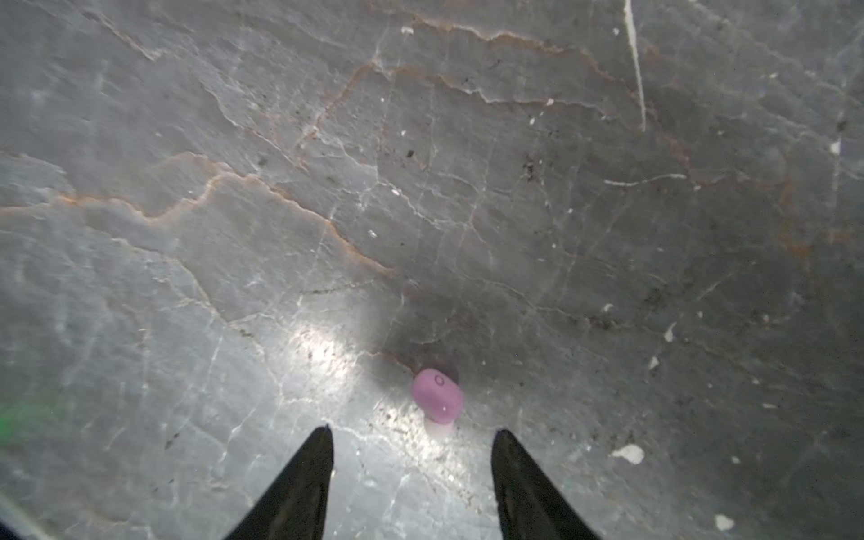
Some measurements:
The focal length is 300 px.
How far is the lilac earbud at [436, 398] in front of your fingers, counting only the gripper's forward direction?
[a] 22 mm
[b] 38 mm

a

